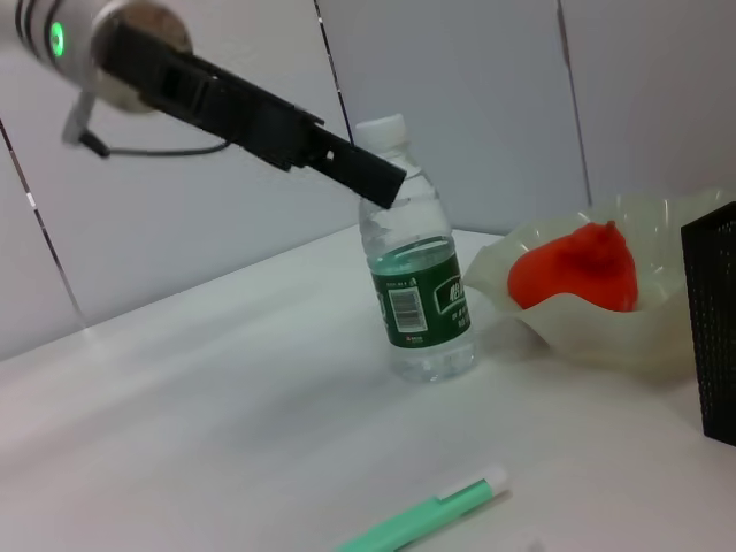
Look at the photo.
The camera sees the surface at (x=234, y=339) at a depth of 0.653 m.
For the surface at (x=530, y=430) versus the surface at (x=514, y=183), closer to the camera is the surface at (x=530, y=430).
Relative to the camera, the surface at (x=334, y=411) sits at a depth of 0.471 m.
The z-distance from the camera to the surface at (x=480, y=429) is 0.405 m.
